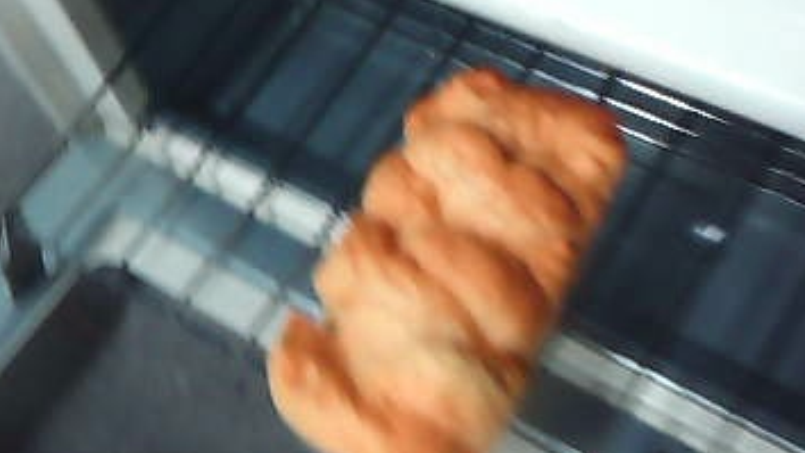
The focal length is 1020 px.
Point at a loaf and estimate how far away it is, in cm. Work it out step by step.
Location: (449, 276)
Endpoints: (346, 224), (552, 327)
Size in pixels = sqrt((552 - 346)**2 + (327 - 224)**2) = 230 px
Actual size ~ 5.2 cm
Distance = focal length * actual size / size in pixels = 1020 * 5.2 / 230 = 23.1 cm
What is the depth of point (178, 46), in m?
0.340
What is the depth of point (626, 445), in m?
0.291
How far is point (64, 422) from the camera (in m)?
0.355
